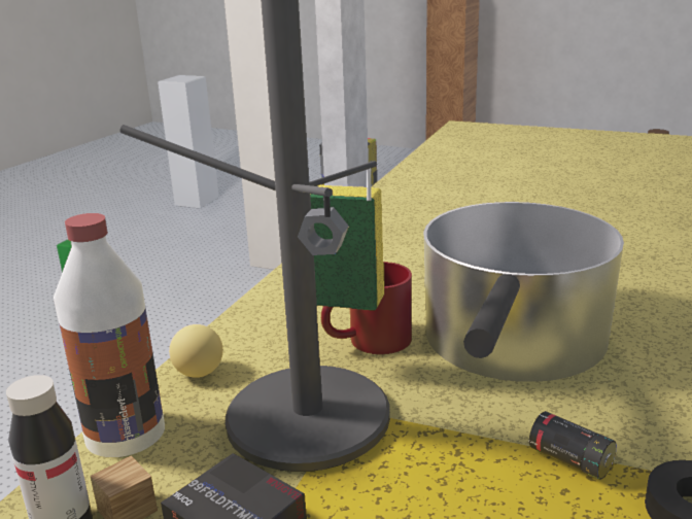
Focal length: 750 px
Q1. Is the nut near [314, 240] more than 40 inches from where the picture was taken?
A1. No.

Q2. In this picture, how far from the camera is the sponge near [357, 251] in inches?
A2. It's roughly 26.4 inches from the lens.

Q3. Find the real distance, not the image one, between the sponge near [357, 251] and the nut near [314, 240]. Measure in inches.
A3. Roughly 8.2 inches.

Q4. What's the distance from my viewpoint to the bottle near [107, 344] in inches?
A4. The bottle near [107, 344] sits about 23.5 inches away.

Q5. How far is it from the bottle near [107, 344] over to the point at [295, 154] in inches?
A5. Somewhere around 8.3 inches.

